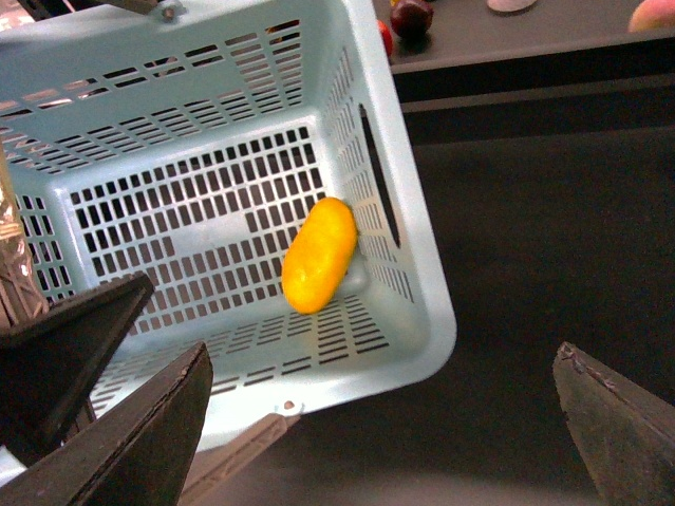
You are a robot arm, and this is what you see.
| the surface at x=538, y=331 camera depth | 0.476 meters |
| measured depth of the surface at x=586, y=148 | 0.588 meters |
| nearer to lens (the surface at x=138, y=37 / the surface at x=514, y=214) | the surface at x=138, y=37 |
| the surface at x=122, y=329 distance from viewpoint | 0.193 meters |
